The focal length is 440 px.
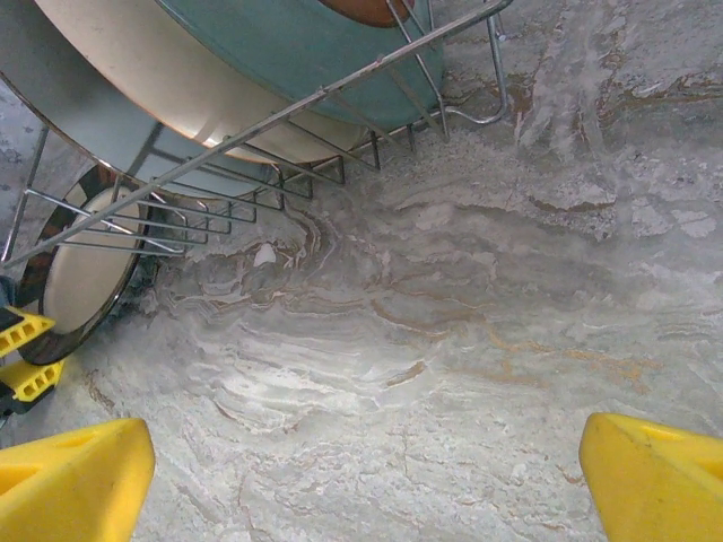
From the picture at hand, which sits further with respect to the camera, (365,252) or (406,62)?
(365,252)

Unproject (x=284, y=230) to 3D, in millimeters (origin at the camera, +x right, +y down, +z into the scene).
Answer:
(-58, -30, 326)

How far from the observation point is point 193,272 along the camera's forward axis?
367 millimetres

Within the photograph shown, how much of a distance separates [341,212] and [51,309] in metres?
0.362

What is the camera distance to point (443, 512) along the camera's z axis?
0.661 feet

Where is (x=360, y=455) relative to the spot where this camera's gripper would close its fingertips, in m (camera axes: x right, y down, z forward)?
(-0.002, 0.062, 0.139)

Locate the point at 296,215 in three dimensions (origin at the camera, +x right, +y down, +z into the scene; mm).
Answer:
(-49, -41, 324)

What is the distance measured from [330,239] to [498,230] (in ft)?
0.371

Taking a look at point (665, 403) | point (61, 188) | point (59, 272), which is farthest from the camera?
point (61, 188)

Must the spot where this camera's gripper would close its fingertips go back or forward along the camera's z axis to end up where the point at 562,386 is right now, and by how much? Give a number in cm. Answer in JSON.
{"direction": "forward", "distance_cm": 10.0}

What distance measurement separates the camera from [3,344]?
0.371m

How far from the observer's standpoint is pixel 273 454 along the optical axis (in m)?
0.262

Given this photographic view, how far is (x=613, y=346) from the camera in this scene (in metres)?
0.188

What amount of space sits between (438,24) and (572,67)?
112 mm

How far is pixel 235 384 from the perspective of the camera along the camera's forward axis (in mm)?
298

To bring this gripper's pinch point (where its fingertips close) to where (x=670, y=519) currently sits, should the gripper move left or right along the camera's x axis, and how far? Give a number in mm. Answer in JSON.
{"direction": "right", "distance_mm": 47}

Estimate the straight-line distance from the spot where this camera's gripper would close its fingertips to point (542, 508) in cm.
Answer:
13.1

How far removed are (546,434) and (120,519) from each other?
0.167 metres

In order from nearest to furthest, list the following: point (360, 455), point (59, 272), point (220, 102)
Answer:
1. point (220, 102)
2. point (360, 455)
3. point (59, 272)

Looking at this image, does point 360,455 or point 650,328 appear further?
point 360,455

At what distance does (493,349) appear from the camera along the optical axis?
0.215 meters

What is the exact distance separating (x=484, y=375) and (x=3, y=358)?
0.462 meters

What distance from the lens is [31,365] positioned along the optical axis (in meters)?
0.413

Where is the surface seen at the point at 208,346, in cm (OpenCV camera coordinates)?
(-11.4, 5.5, 32.6)

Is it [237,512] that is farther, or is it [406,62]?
[237,512]

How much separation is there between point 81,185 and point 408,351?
1.452 feet

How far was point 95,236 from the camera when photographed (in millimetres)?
468
